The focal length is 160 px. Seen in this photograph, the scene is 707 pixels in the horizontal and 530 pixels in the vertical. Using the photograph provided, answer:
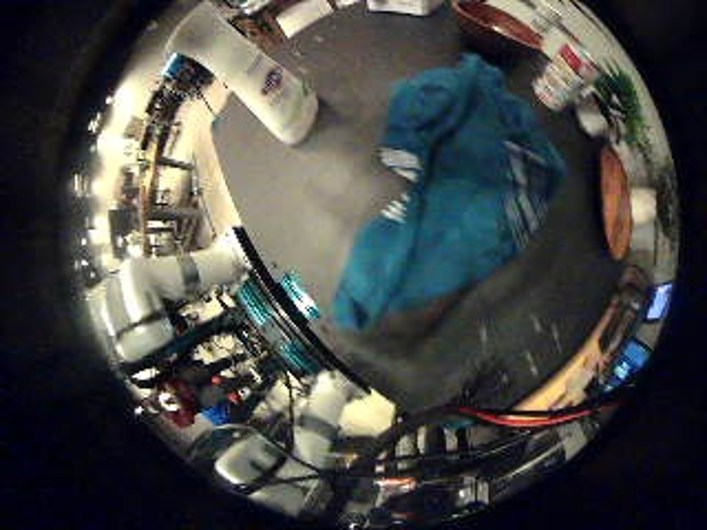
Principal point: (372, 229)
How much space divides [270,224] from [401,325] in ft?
0.87

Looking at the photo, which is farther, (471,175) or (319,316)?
(319,316)

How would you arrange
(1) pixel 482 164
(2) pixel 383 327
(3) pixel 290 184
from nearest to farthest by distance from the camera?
1. (1) pixel 482 164
2. (2) pixel 383 327
3. (3) pixel 290 184

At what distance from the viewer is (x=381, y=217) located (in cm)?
20.8

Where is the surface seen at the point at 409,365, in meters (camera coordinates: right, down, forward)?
(0.055, 0.233, 0.216)

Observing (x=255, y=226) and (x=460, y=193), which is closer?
(x=460, y=193)

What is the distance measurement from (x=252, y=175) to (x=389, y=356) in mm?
400

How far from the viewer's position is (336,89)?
0.24 meters

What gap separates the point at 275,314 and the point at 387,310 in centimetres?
31.4

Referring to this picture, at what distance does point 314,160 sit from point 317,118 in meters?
0.08

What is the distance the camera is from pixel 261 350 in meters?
0.39

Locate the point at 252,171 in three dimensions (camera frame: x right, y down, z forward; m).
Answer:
(-0.236, -0.100, 0.261)

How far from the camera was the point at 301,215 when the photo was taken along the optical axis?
0.798 ft

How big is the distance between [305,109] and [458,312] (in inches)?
14.85

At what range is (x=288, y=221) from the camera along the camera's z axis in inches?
9.72

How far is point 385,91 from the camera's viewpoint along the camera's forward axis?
0.22 metres

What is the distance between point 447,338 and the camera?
0.21 meters

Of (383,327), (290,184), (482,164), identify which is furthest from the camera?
(290,184)

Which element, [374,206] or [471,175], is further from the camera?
[374,206]

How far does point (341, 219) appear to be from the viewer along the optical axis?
23.3 cm

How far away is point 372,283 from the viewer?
216 millimetres

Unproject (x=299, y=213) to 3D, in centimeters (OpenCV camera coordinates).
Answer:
(-12.0, -1.6, 24.4)

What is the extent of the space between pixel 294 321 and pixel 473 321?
1.249 feet
